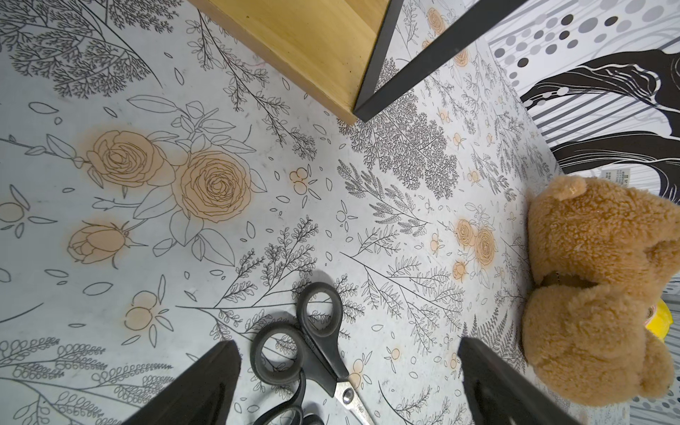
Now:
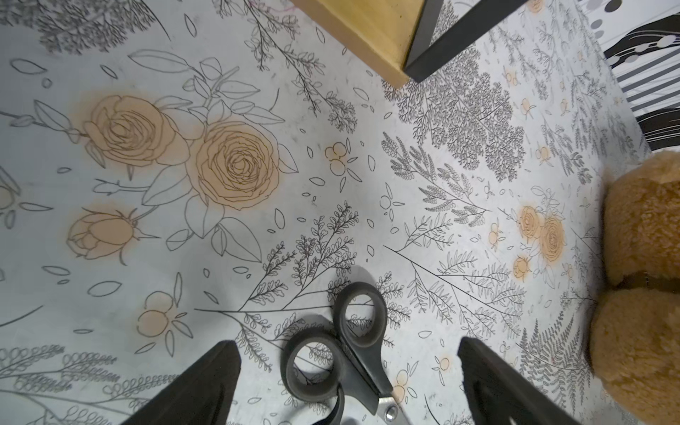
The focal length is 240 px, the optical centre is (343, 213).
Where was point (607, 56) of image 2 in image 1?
[522, 100]
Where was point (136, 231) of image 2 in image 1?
[127, 240]
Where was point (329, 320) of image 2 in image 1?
[293, 315]
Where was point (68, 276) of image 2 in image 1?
[67, 278]
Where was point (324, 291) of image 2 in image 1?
[289, 291]
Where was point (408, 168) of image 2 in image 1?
[360, 188]
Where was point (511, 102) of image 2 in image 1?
[445, 136]
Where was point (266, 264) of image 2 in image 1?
[239, 267]
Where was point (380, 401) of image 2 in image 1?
[338, 384]
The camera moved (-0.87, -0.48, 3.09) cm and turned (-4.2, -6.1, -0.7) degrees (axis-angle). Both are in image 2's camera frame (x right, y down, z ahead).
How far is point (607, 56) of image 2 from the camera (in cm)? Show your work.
Match in image 1: (522, 100)
Lens distortion: small, but non-square pixels can throw off triangulation
Depth ≈ 30.8 cm
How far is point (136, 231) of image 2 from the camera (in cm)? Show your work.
Match in image 1: (127, 240)
Lens distortion: small
Corrected for the turn = (127, 240) rotated by (4.2, 6.1, 0.7) degrees = (170, 219)
Disparity in x = 170 − 136 = 34 px
Pixels from centre = 170 − 343 = -173 px
Depth = (focal length × move right − pixels from centre × move ahead) / disparity = (240 × (-0.87) − (-173) × 3.09) / 34 = (-208.8 − (-534.57)) / 34 = 325.77 / 34 = 9.6 cm
